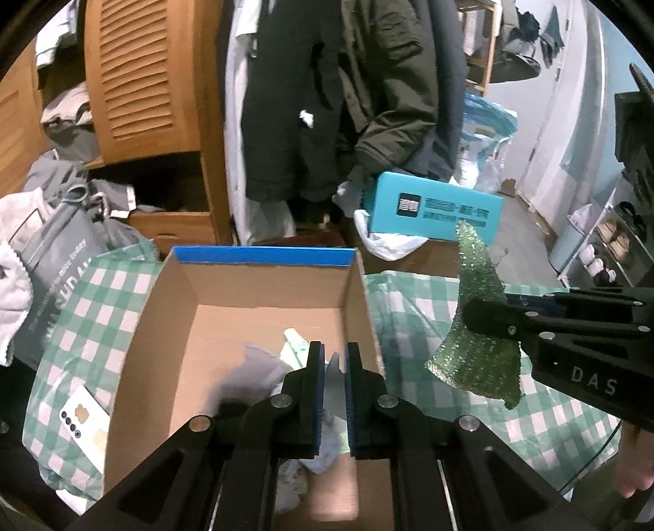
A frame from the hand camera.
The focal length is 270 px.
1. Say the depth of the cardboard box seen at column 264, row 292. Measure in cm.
33.8 cm
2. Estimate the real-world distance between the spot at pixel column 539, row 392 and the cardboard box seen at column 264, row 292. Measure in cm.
45.7 cm
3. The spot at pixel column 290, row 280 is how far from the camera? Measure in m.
0.324 m
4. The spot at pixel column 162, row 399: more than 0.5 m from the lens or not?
no
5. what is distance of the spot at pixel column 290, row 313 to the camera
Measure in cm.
35.9 cm
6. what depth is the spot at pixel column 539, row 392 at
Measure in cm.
28.5 cm
